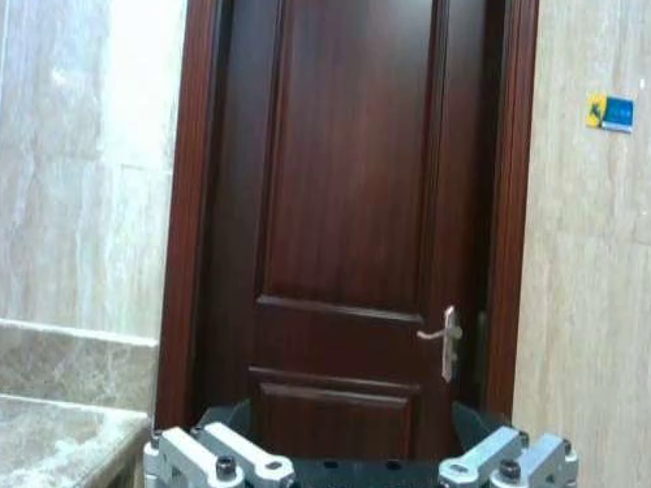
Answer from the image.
Looking at the point at (x=393, y=323) and the point at (x=124, y=401), the camera sits closer to the point at (x=124, y=401).
The camera sees the point at (x=56, y=188) at a depth of 94.7 centimetres.
The camera sees the point at (x=615, y=130) at a depth of 106.2 centimetres.
The camera is separated from the point at (x=524, y=81) by 103.0 centimetres.
Straight-line distance, the point at (x=56, y=188) to the point at (x=615, y=130): 133.8 centimetres.
